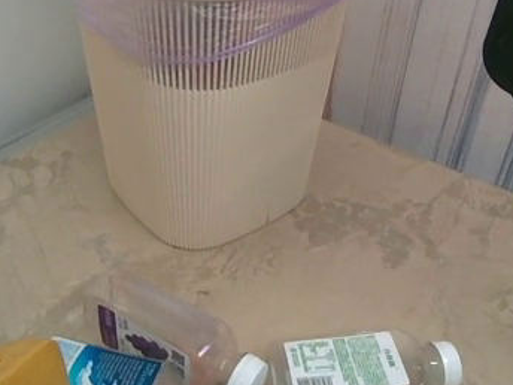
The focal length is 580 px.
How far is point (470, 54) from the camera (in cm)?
77.3
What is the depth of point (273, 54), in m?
0.506
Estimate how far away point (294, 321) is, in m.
0.548
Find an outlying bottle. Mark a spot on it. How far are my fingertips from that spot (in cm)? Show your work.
Where the fingertips would meet: pixel (295, 357), depth: about 9.4 cm
Outlying bottle: pixel (139, 320), depth: about 45.7 cm
Ahead = object depth - fingertip depth = 45.7 - 9.4 = 36.3 cm
Right of the fingertips: about -12.0 cm
Down from the fingertips: about 10.3 cm
Total distance = sqrt(ahead^2 + right^2 + down^2) = sqrt(36.3^2 + (-12.0)^2 + 10.3^2) = 39.6 cm
